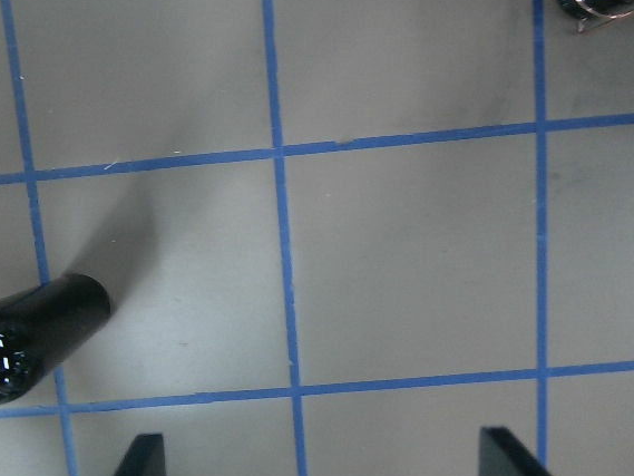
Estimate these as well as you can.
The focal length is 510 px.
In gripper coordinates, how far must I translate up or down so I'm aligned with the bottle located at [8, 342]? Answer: down: 2.2 cm
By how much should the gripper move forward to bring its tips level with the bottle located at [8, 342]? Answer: 19.2 cm
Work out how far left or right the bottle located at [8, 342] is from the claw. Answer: left: 19.9 cm
